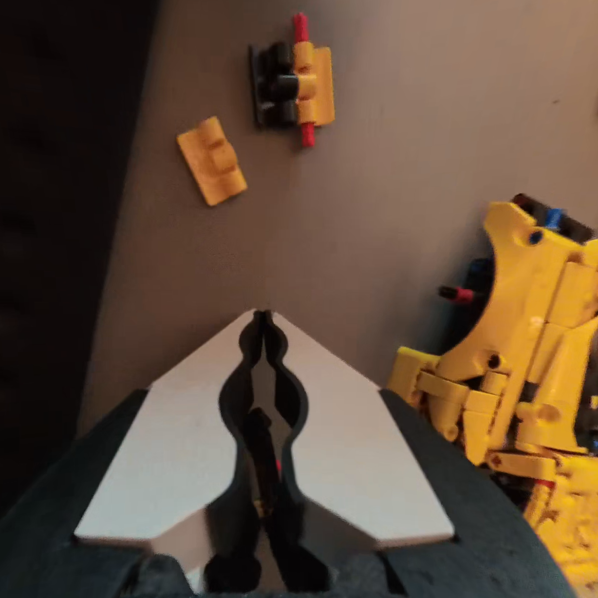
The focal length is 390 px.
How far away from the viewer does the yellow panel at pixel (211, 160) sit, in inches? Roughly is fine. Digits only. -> 6
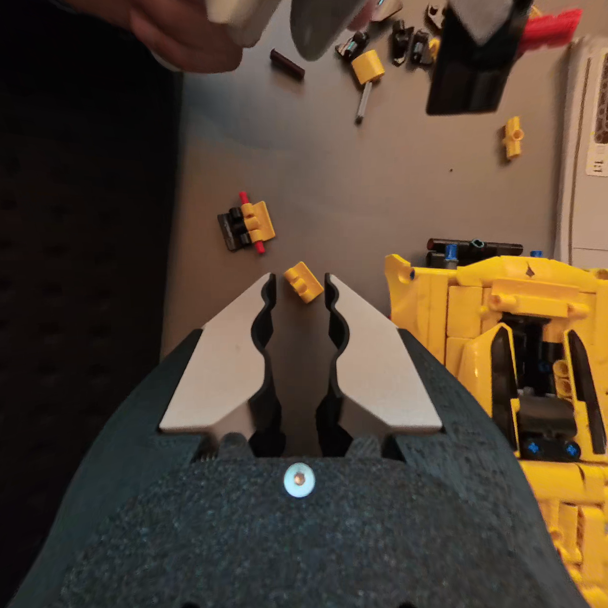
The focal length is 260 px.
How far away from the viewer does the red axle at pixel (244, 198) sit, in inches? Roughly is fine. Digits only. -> 6
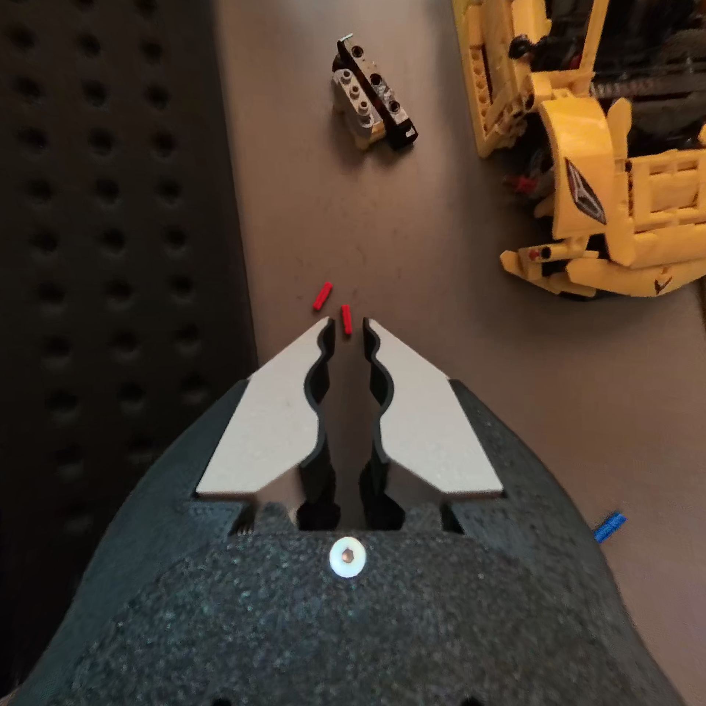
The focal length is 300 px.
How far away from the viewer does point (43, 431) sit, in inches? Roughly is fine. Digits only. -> 5
